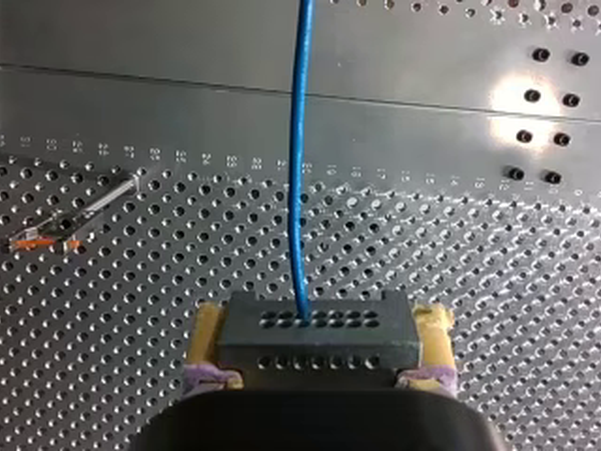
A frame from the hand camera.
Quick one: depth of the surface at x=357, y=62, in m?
0.429 metres
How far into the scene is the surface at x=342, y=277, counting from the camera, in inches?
18.8 inches
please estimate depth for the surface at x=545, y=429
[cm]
51.9 centimetres
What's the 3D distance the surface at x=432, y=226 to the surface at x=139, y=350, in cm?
27.6 centimetres
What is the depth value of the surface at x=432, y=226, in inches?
18.3 inches
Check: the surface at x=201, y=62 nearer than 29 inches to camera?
yes
